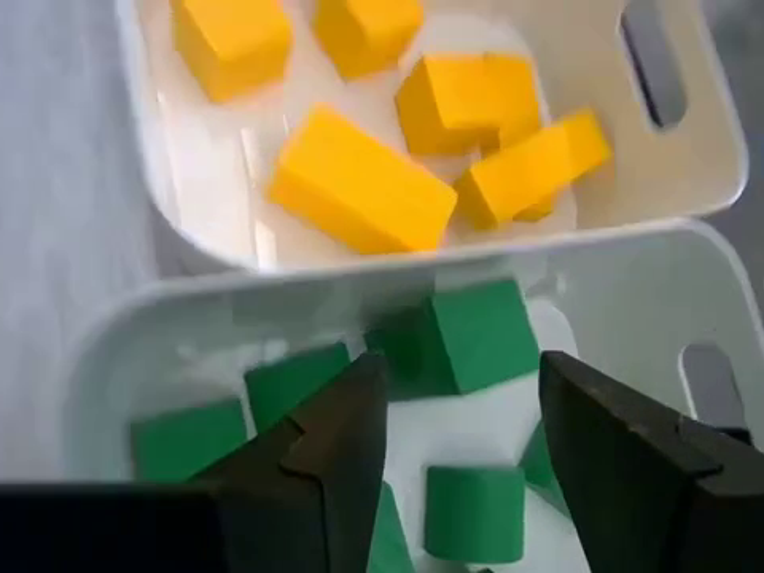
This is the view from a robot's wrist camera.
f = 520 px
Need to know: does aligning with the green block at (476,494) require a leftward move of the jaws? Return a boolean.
False
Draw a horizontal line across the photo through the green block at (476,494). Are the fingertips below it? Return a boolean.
False.
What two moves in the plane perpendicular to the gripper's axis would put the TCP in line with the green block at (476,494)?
Move the gripper 0.012 metres right and 0.073 metres down.
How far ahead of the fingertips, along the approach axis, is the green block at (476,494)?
Around 0.045 metres forward.
